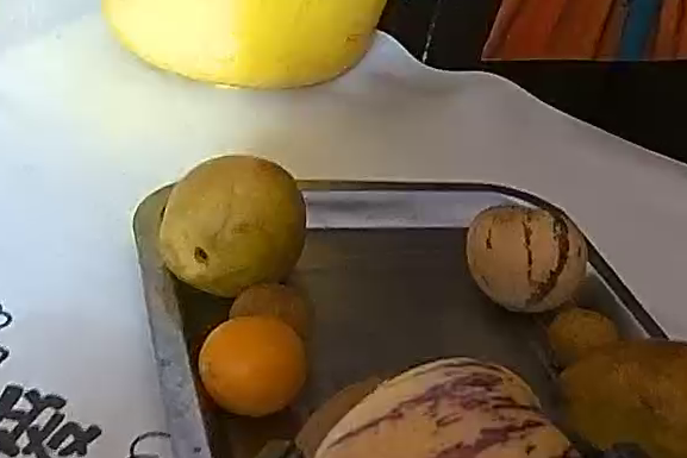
the brown round fruit located at (526, 257) breadth:
5.1 centimeters
depth of the yellow bowl:
44.4 centimeters
